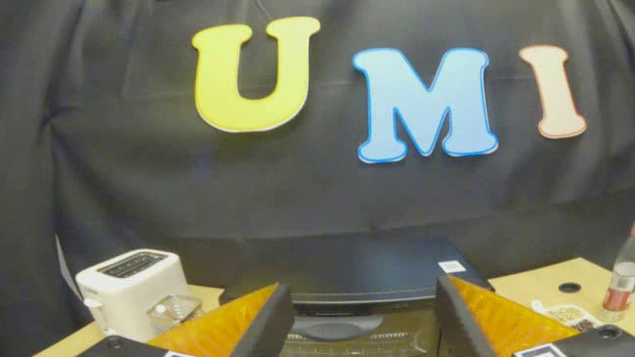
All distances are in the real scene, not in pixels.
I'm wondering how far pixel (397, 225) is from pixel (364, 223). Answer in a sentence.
The segment joining pixel (364, 223) and pixel (397, 225) has a length of 3.3 inches.
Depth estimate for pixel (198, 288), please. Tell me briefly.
Measured from the camera, pixel (198, 288) is 31.1 inches away.
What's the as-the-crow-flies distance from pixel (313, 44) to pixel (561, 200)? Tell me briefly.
The 3D distance between pixel (313, 44) and pixel (561, 200) comes to 34.4 inches.
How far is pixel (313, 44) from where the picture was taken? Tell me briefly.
The depth of pixel (313, 44) is 31.0 inches.
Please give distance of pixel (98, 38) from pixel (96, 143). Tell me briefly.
The straight-line distance between pixel (98, 38) and pixel (96, 143) is 16.8 inches.
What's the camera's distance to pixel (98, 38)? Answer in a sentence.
Seen from the camera, pixel (98, 38) lies at a depth of 31.6 inches.
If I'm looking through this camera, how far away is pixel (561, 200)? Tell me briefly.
The depth of pixel (561, 200) is 28.0 inches.
